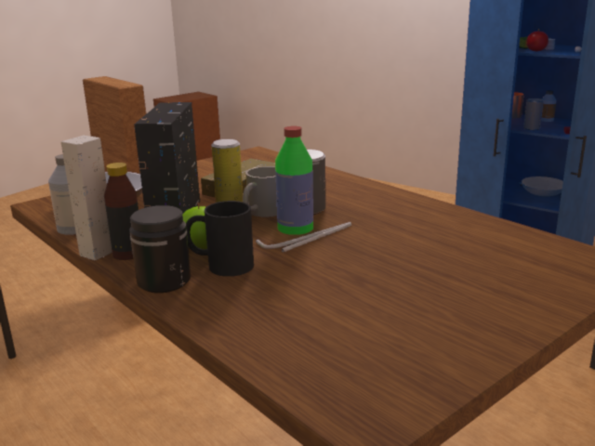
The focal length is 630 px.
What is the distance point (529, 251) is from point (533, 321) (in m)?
0.228

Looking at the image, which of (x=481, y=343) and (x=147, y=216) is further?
(x=147, y=216)

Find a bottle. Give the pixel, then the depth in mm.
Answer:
(294,185), 1074 mm

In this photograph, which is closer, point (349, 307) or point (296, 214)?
point (349, 307)

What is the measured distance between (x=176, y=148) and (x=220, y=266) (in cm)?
24.0

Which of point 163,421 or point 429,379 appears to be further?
point 163,421

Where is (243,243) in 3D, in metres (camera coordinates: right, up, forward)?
(-0.082, -0.031, 0.953)

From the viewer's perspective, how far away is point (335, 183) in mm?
1366

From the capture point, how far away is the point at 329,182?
1.373 m

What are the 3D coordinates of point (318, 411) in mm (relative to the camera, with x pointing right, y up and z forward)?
(22, -198, 666)

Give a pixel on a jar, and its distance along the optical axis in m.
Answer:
(160, 249), 0.888 m

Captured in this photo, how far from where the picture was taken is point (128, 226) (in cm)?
100.9

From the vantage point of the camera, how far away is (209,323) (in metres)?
0.836

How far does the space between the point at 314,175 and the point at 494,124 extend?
1.657 meters

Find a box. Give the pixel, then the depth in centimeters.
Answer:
(87,194), 99.0 centimeters

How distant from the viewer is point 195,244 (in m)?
1.030

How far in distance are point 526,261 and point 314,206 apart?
391 millimetres

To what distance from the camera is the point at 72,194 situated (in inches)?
39.45

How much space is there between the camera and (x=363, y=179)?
4.543ft

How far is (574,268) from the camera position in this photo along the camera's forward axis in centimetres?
96.2
